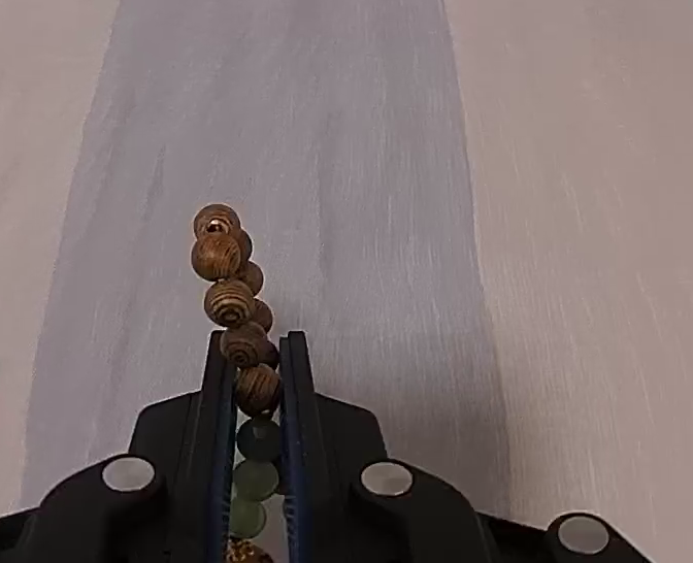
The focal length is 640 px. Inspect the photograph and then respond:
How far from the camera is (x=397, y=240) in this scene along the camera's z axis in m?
0.211

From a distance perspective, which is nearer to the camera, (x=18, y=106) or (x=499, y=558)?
(x=499, y=558)

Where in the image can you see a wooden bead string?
(235, 303)

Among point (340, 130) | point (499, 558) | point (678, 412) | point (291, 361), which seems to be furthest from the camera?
point (340, 130)

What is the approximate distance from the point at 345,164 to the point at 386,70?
0.046m

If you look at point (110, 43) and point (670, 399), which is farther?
point (110, 43)

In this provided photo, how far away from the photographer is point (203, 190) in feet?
0.708

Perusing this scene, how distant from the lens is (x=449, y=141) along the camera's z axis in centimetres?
22.6

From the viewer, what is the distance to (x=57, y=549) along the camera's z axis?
6.0 cm

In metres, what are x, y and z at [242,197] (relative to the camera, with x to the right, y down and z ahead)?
(-0.035, -0.029, 0.215)

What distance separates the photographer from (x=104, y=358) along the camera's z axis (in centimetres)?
19.2

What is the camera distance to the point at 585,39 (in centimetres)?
24.9

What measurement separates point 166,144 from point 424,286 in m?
0.106

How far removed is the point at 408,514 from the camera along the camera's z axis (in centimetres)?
7.2

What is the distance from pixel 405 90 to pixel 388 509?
0.191 m

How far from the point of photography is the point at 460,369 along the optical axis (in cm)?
19.7

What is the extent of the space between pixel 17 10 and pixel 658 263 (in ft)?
0.963

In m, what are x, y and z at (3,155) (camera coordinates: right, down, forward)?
(-0.133, -0.047, 0.219)
